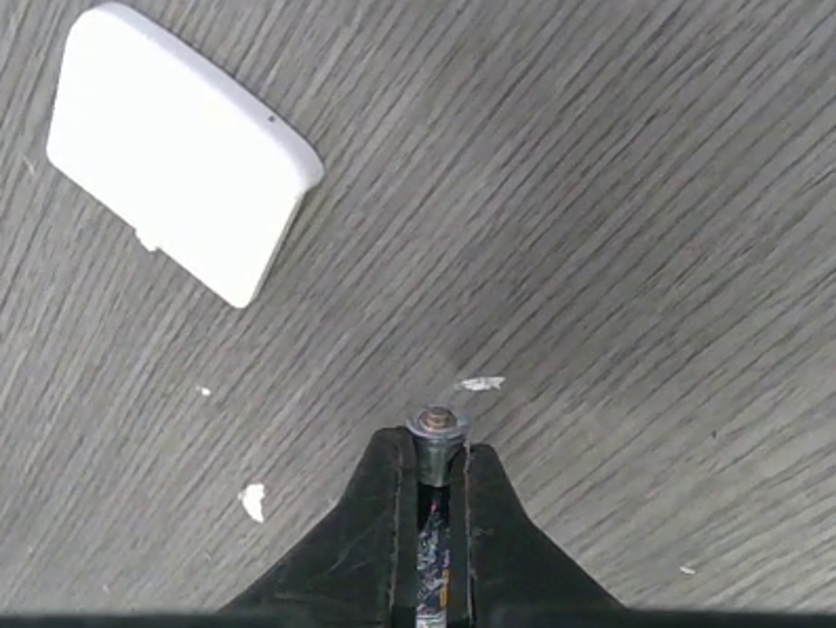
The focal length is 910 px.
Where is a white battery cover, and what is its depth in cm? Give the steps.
Pixel: (182, 182)
Opposite edges: (62, 70), (285, 233)
Apparent size = sqrt((285 - 62)^2 + (233 - 70)^2) = 276 px
Real size ≈ 4.9 cm
Distance from the camera = focal length * real size / apparent size = 910 * 4.9 / 276 = 16.2 cm
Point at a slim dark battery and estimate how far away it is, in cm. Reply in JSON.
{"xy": [434, 424], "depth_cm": 14.4}
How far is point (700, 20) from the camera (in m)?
0.125
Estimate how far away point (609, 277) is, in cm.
14.6
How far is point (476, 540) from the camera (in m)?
0.100
